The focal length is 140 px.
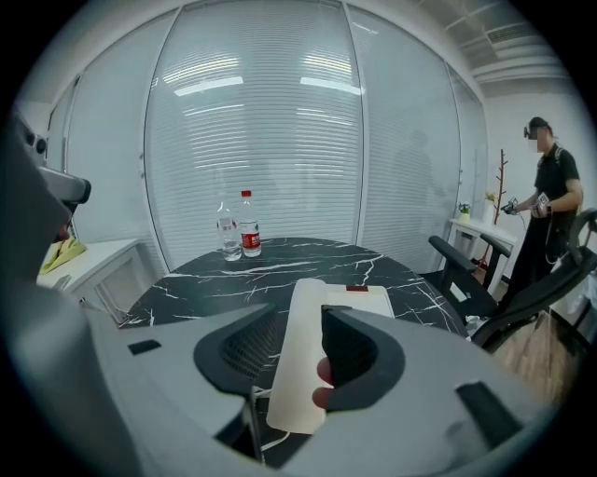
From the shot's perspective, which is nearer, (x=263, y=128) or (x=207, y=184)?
(x=263, y=128)

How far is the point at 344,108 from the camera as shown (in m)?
0.511

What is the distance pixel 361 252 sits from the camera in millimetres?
505

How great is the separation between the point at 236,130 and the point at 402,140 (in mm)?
855

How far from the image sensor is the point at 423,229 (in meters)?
0.827

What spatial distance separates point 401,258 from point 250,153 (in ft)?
3.699

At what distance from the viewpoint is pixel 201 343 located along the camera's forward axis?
0.045m

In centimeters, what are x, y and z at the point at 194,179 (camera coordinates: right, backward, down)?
(-47.4, -52.7, -25.8)

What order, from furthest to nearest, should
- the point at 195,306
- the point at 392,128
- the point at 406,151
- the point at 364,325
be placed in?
the point at 406,151
the point at 392,128
the point at 195,306
the point at 364,325

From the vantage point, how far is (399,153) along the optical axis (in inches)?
24.15

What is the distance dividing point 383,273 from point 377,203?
46.4 cm

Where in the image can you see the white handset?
[300,373]

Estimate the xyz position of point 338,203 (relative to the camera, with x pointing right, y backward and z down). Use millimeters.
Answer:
(194, -672, -161)

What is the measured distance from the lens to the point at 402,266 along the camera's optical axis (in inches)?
15.50

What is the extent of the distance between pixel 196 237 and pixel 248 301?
542 millimetres

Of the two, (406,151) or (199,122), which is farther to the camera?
(406,151)

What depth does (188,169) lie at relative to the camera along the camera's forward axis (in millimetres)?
506

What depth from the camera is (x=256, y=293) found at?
1.006ft
